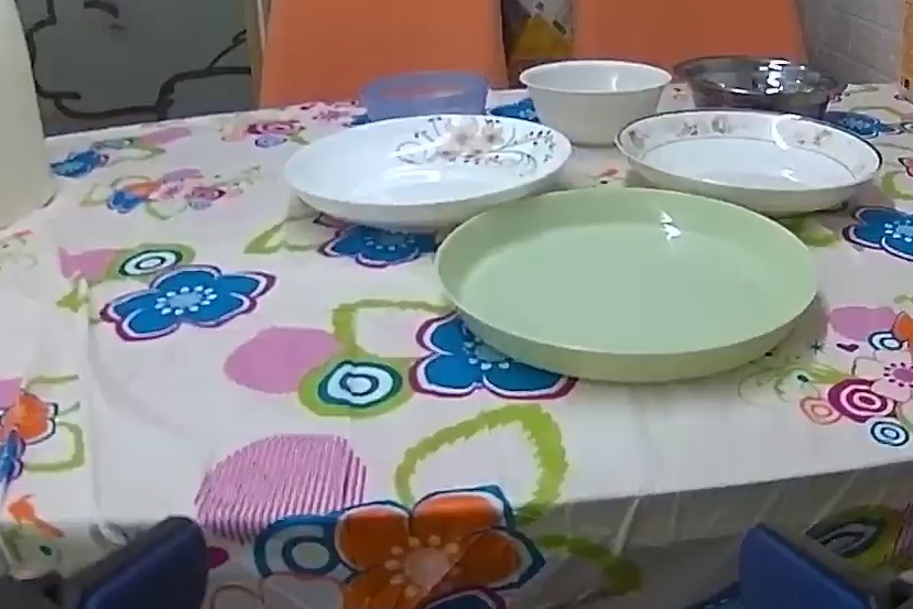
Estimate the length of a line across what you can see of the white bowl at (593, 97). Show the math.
Actual size ≈ 9.5 cm
Edge pixels: (532, 103), (659, 103)
Size in the image = 659 − 532 = 127 px
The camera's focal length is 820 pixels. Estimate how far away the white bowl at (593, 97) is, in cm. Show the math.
Distance = focal length × actual size ÷ size in the image = 820 × 9.5 ÷ 127 = 61.3 cm
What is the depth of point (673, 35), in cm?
117.5
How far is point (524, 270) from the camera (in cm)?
42.6
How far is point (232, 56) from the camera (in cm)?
167.8
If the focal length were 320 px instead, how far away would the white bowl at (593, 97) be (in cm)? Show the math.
Distance = focal length × actual size ÷ size in the image = 320 × 9.5 ÷ 127 = 23.9 cm
